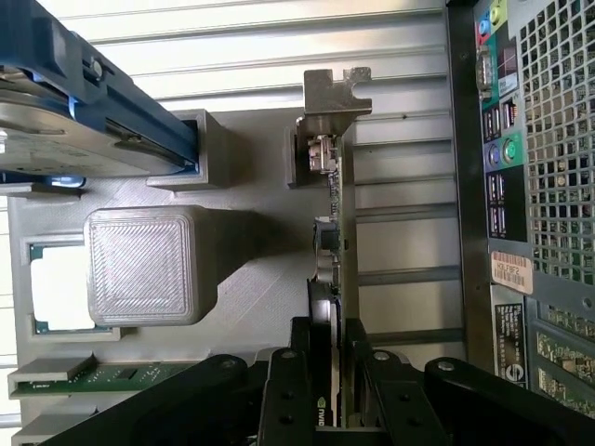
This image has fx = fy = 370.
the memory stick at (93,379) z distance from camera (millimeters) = 212
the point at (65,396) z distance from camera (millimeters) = 203
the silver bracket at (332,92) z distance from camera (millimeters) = 128
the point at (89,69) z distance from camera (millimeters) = 98
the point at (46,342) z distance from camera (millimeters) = 217
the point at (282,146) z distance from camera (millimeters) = 223
